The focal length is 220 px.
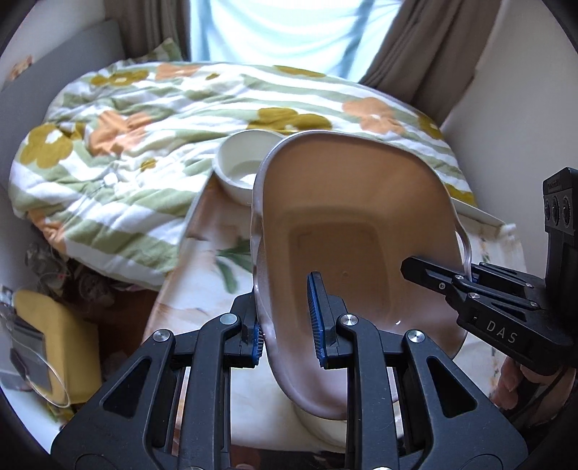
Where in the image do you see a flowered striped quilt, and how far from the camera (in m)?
[145,119], 0.615 m

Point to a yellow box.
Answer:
[47,336]

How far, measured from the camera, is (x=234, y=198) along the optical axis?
277mm

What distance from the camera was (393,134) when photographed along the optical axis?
801 millimetres

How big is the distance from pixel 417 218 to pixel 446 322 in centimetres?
8.3

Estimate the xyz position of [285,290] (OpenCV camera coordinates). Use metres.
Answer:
(-0.003, 0.044, 0.141)

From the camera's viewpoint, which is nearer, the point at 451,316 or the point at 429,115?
the point at 451,316

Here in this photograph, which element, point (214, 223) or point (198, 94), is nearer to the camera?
point (214, 223)

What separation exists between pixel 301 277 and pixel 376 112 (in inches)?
37.63

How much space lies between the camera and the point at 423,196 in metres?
0.147

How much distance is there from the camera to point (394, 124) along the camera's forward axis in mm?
842

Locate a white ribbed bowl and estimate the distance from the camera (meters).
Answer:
[238,166], 0.320 meters

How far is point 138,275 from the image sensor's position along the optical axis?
442 millimetres

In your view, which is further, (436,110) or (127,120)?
(436,110)

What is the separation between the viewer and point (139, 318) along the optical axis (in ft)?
2.456

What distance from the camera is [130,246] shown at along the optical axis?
0.433 meters

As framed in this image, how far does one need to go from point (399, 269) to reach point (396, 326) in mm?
48

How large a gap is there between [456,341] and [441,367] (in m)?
0.088

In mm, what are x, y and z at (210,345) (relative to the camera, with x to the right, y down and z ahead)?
(-26, 40, 61)

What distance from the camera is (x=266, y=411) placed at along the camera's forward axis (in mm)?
169
